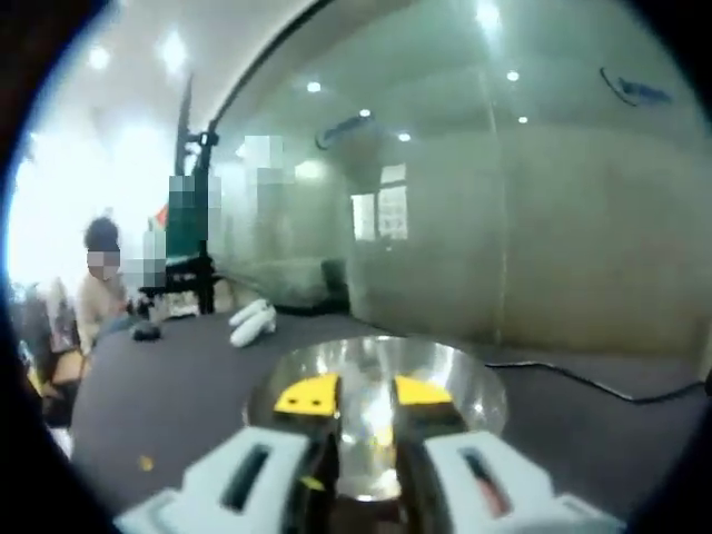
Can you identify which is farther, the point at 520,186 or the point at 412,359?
the point at 520,186

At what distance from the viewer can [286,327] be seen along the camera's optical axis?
538mm

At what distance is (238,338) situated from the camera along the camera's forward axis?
0.414m

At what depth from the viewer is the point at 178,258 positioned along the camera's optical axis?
63.0 centimetres

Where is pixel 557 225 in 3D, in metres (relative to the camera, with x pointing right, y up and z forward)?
(0.334, 0.077, 0.299)

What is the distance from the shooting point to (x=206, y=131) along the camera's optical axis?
653 mm

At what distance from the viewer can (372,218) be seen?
57.6 centimetres

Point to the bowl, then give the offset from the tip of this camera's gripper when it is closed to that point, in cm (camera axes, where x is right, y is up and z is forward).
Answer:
(456, 373), offset (7.6, -4.5, 7.0)

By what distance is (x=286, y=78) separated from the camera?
0.764 meters

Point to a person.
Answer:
[102, 278]

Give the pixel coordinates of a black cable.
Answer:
(634,401)

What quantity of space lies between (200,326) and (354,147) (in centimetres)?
64.6

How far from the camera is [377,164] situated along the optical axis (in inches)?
21.03

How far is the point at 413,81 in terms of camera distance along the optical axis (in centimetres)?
42.1

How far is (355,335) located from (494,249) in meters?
0.337

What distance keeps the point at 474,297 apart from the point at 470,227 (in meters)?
0.140

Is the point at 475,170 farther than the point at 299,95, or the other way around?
the point at 299,95

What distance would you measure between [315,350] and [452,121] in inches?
19.13

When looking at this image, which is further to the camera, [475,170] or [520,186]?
[475,170]

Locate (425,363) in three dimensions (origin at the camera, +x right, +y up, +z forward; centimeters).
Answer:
(6.4, -9.9, 22.9)
